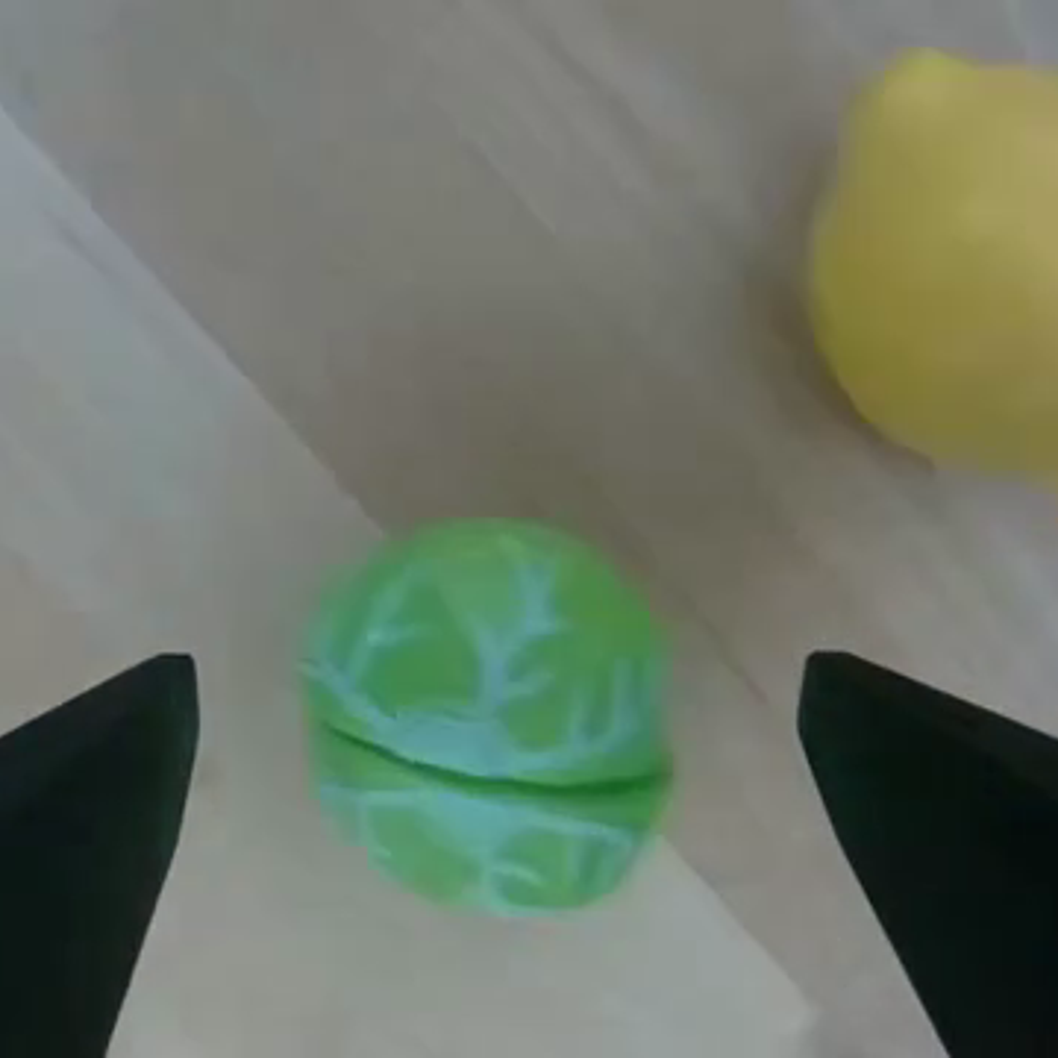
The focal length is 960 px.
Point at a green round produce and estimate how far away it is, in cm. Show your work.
Position in the image: (489, 645)
Endpoints: (478, 520), (496, 911)
Span in pixels = √((496 - 478)² + (911 - 520)²) = 391 px
Physical span ≈ 4.9 cm
Distance = focal length · physical span / span in pixels = 960 · 4.9 / 391 = 12.0 cm
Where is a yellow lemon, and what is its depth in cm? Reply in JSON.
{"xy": [1024, 236], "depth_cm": 10.2}
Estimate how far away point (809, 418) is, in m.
0.14
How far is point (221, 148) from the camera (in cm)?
14.0
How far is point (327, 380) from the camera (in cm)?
14.4
